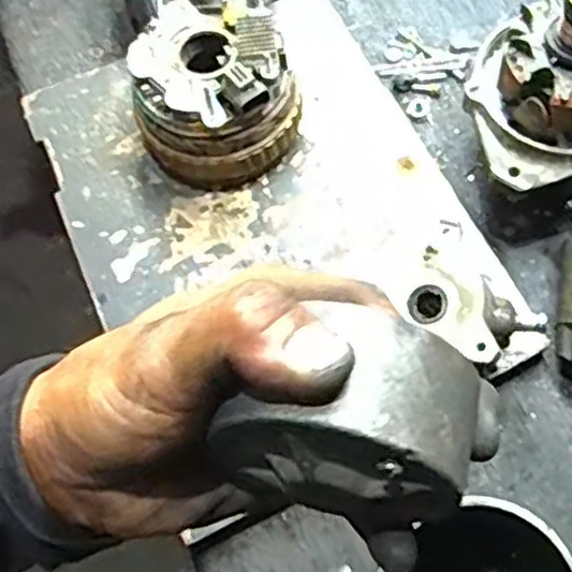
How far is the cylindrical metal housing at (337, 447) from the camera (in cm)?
23.3
